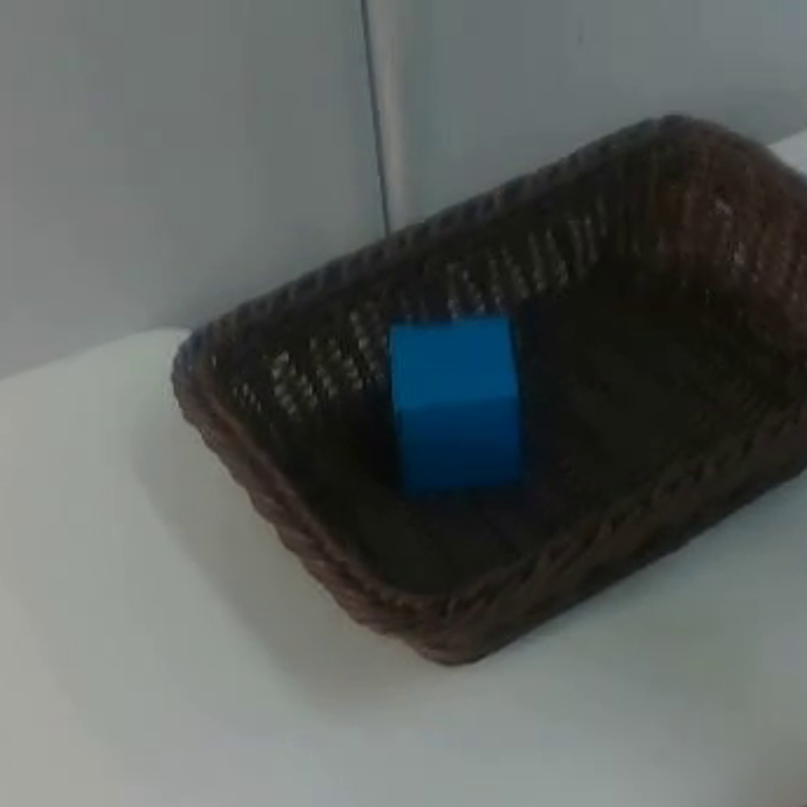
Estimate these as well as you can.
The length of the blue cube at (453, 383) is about 0.068 m.
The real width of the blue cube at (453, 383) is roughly 0.048 m.
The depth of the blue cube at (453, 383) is 0.571 m.
